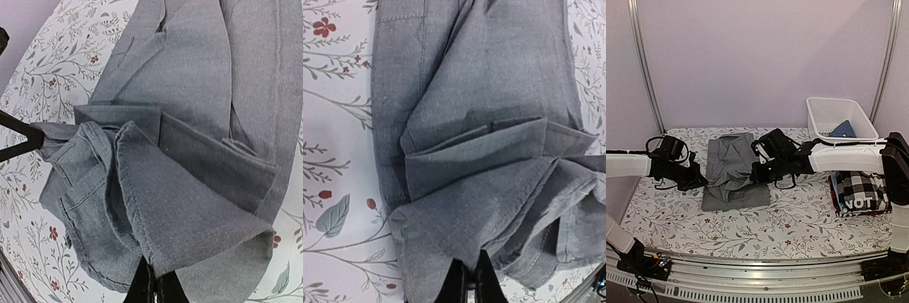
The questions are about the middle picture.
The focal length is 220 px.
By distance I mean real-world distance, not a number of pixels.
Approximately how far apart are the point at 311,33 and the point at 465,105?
0.111 m

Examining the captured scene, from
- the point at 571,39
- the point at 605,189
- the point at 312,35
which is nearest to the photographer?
the point at 312,35

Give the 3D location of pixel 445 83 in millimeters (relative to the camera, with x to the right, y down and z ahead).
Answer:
(-6, -41, 127)

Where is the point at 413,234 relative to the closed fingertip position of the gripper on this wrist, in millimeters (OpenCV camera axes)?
(-33, 2, 35)

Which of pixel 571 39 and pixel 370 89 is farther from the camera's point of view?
pixel 571 39

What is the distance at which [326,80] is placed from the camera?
109 millimetres

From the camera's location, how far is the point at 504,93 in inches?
6.14

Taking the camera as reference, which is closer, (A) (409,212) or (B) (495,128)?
(A) (409,212)

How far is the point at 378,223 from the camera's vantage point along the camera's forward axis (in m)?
0.135

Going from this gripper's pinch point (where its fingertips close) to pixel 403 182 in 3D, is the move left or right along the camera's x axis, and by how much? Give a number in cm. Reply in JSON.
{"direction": "left", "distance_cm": 4.0}

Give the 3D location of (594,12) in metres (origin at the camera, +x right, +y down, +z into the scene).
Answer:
(0.266, -0.270, 0.294)

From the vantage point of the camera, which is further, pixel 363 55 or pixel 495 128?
pixel 495 128

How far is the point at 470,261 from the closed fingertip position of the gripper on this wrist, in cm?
1.5

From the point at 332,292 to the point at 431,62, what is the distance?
7.05 inches

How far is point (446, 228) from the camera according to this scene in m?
0.093

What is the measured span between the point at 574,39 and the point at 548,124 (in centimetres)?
18.7

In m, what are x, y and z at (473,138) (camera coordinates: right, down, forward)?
(0.012, -0.008, 0.133)

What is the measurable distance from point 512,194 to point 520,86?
97mm

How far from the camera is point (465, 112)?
0.445 feet

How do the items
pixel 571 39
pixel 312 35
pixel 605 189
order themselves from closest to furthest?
pixel 312 35, pixel 605 189, pixel 571 39

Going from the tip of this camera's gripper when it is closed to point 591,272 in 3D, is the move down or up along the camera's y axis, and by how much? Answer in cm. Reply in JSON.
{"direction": "down", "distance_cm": 25.6}

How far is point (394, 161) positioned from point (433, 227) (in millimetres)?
54

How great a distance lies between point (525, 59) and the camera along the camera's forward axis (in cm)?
16.6

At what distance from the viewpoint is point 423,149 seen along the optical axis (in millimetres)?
124

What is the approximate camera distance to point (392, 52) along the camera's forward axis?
0.126m

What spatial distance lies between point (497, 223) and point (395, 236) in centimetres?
7.4

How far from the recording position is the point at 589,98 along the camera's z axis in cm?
27.8
